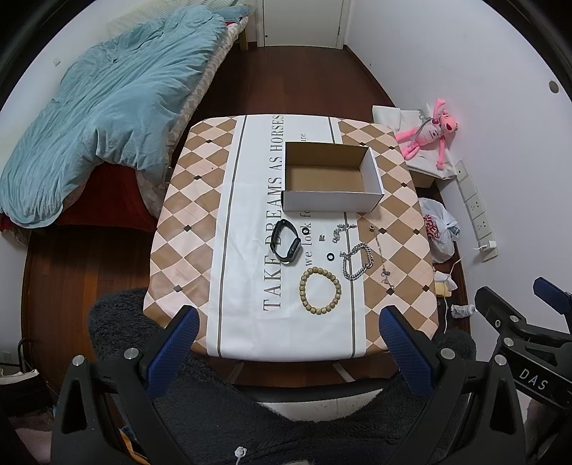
Range to the table at (200, 200) in centimetres? Reply in plain English. -> Estimated at 42.1 centimetres.
Where along the depth axis is the open white cardboard box at (333, 179), counting from the camera in centimetres? Reply in plain English. -> Estimated at 44.5 centimetres.
Please tell me whether the spot at pixel (345, 395) or the spot at pixel (118, 230) is farther from the camera. Reply in plain English. -> The farther one is the spot at pixel (118, 230).
Please identify which of the spot at pixel (386, 380) and the spot at pixel (443, 132) is nearest the camera. Reply in plain English. -> Looks like the spot at pixel (386, 380).
Find the depth of the spot at pixel (447, 308). I need it in centimetres. Reply in plain English. -> I'd say 73.8 centimetres.
